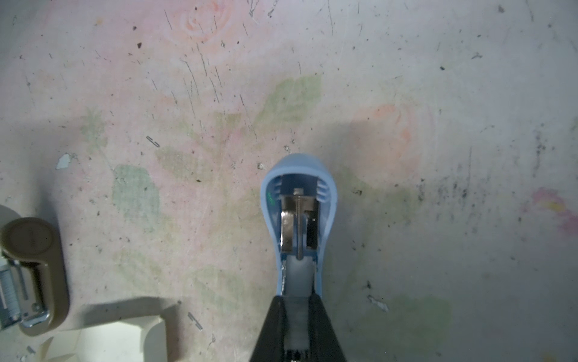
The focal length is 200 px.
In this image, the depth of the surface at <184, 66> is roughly 14.5 centimeters.
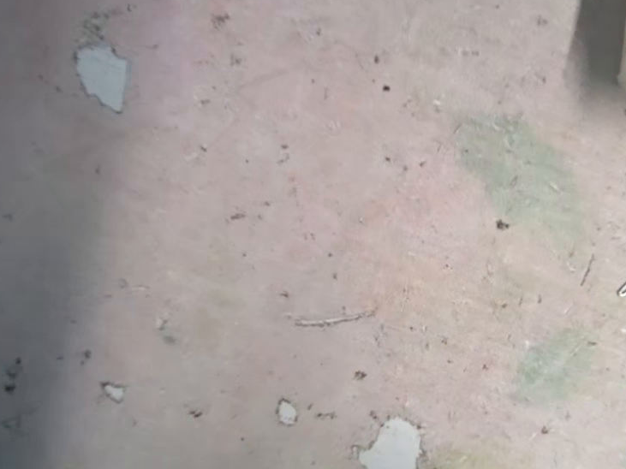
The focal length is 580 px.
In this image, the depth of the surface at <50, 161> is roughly 13.7 centimeters.
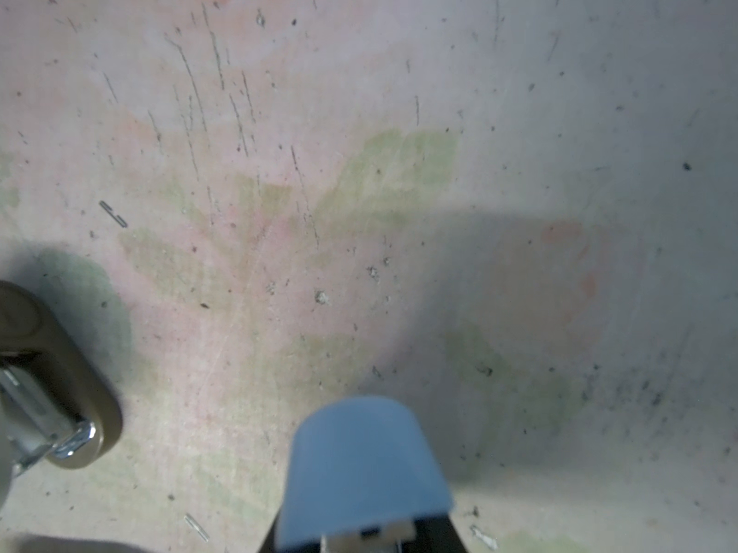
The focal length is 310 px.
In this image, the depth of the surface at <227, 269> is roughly 10.8 centimeters.
